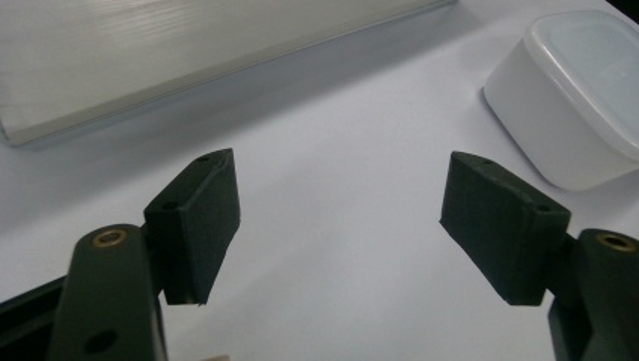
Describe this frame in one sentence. Two dark gripper fingers are open over a white surface, with a pale, flat, straight-edged object at the top left and a white lidded tub at the right.
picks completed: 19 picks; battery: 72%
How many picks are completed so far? 19 picks
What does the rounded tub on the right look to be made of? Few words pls Plastic, by the look of it
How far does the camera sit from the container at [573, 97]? The depth is 21.8 centimeters.
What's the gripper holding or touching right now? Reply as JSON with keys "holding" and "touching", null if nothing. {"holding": null, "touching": null}
